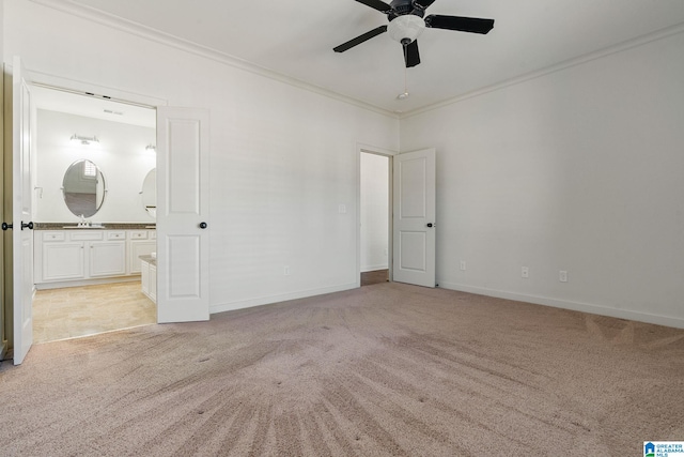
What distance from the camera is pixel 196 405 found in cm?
171

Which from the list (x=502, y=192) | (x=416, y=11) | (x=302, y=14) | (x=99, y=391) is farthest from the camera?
(x=502, y=192)

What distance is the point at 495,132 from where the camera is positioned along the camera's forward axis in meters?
4.31

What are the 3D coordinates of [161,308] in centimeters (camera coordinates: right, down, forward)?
(-175, 78, 315)

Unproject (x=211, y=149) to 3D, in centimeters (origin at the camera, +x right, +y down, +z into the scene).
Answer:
(-140, -85, 347)

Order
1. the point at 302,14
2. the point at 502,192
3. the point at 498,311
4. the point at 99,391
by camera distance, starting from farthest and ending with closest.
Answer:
the point at 502,192
the point at 498,311
the point at 302,14
the point at 99,391

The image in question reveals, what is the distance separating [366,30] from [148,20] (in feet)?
6.50

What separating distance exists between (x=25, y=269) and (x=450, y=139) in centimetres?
490

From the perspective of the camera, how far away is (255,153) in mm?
3799

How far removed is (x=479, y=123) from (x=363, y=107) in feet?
5.51

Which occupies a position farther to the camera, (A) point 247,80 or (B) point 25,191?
(A) point 247,80

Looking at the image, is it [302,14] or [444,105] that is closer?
[302,14]

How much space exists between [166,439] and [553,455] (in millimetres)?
1668

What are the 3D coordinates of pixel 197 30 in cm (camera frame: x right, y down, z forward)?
(-137, -187, 306)

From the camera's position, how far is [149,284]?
14.0 feet

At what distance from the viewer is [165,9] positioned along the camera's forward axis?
2.76m

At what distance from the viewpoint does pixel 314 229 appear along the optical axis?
4.38 meters

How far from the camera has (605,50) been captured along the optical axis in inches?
133

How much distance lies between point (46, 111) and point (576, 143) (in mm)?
7624

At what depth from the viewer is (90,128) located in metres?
5.56

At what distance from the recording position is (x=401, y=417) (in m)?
1.61

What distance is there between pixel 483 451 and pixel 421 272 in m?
3.68

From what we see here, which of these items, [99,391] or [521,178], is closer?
[99,391]
